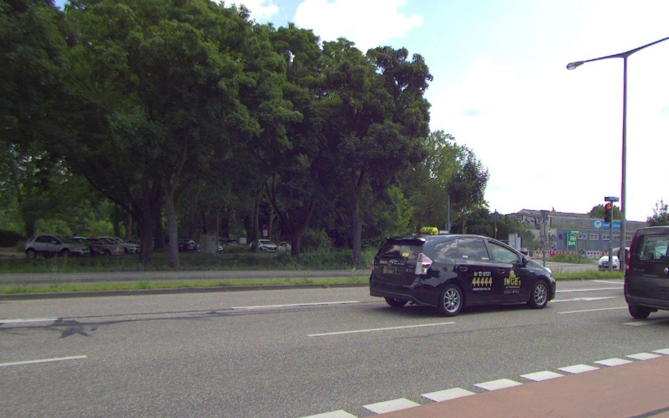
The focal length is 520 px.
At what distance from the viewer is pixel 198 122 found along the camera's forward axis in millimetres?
22349

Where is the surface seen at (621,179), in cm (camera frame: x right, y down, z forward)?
(1306, -130, 2374)

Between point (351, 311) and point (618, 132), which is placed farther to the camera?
point (618, 132)

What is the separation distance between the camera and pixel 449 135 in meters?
74.3

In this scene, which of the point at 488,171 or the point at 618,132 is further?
the point at 488,171

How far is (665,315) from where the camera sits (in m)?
10.2

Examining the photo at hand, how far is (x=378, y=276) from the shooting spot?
10.2 m

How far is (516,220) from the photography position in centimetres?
7467

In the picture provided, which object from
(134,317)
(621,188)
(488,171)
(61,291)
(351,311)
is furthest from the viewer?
(488,171)

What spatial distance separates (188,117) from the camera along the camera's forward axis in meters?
21.3

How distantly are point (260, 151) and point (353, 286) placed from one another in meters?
28.7

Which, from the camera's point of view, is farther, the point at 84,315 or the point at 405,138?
the point at 405,138

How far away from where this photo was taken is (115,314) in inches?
348

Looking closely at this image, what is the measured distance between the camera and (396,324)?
841cm

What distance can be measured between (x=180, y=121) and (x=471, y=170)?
19478 mm

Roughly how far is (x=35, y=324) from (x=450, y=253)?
714 cm

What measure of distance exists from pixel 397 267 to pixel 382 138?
20.3 m

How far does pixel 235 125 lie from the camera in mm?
22224

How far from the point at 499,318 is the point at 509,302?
247cm

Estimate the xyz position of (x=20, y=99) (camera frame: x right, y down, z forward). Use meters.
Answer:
(-12.21, -4.08, 20.60)

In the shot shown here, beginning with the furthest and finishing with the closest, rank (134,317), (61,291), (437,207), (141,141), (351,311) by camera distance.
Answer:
(437,207) → (141,141) → (61,291) → (351,311) → (134,317)

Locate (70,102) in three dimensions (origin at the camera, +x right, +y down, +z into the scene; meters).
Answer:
(-11.50, -4.42, 23.04)

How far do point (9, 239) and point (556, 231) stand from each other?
207 ft
